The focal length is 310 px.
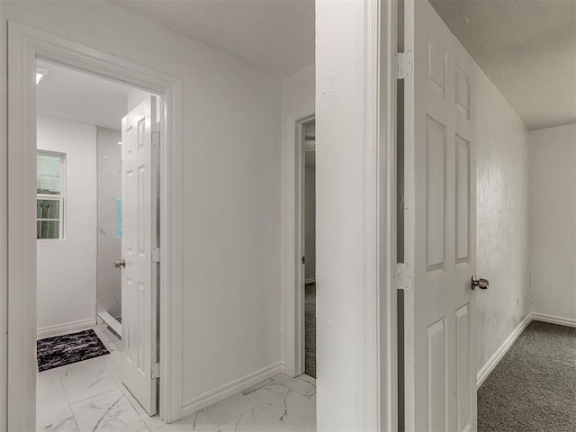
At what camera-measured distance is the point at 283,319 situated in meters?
2.66

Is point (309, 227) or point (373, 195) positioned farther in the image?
point (309, 227)

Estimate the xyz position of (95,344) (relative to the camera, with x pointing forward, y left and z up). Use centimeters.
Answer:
(326, 199, -133)

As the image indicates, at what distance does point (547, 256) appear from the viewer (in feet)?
12.7

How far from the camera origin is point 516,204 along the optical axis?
337 centimetres

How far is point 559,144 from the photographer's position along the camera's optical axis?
3.80 m

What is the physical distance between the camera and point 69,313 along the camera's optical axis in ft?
12.2

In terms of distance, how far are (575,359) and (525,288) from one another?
1.04 meters

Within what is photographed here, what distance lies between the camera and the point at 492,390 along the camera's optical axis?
232 cm

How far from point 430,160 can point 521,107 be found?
288 centimetres

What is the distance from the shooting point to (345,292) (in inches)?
41.1

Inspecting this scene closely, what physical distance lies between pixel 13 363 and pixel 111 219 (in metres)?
2.92

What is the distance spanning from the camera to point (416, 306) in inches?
41.6

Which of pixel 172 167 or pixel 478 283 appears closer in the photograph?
pixel 478 283

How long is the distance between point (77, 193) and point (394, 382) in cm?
413

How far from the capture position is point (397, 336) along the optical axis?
1.08 meters

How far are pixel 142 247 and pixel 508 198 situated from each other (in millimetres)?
3295

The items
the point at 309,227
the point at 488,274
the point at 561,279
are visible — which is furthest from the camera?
the point at 309,227

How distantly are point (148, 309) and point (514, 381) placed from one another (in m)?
2.79

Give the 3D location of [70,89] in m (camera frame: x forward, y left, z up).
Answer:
(2.80, 1.94, 1.13)

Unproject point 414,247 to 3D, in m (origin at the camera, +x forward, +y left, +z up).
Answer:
(1.05, -0.42, -0.11)

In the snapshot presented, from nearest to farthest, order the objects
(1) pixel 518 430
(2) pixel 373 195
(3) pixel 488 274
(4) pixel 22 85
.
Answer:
(2) pixel 373 195 < (4) pixel 22 85 < (1) pixel 518 430 < (3) pixel 488 274
